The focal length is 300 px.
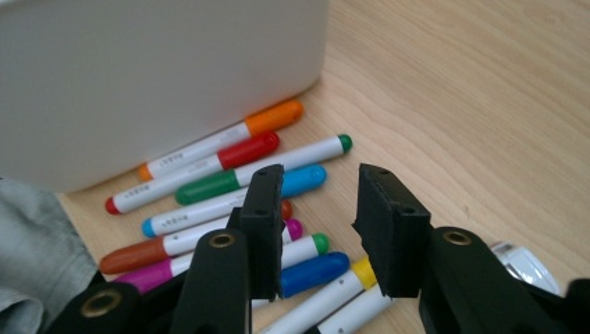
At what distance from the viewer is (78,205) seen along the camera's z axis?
229 millimetres

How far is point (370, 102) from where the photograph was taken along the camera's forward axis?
0.820 feet

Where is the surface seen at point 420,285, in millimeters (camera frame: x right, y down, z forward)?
(30, 29, 72)

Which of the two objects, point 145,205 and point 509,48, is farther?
point 509,48

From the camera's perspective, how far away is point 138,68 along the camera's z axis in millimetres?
151

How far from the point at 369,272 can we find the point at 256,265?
136 mm

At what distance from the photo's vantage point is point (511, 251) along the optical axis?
0.167m

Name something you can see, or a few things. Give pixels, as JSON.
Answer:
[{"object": "blue marker", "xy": [230, 205]}]

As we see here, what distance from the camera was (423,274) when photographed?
0.072 meters

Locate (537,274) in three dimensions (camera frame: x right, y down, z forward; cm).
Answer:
(12.9, 5.7, 16.0)

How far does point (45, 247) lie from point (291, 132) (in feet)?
0.753

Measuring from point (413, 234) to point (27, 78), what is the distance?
0.164 meters

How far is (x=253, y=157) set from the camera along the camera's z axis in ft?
0.740

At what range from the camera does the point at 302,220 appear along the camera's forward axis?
0.217 metres

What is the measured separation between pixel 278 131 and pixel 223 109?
5.1 centimetres

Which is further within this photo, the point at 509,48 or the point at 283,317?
the point at 509,48

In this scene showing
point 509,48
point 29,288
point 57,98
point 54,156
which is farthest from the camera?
point 509,48

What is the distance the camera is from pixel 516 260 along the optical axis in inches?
6.41
